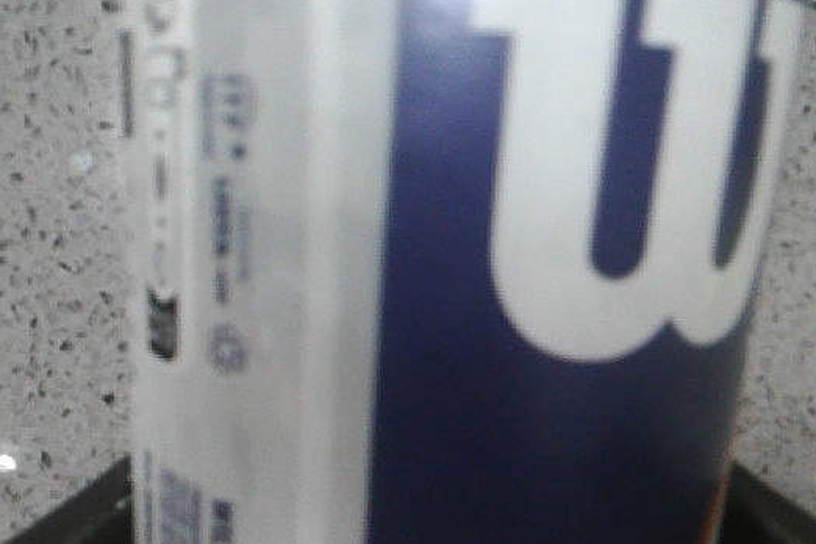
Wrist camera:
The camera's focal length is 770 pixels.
What's the image-vertical offset of the can at (452, 169) from the gripper's line in the wrist camera?
6 cm up

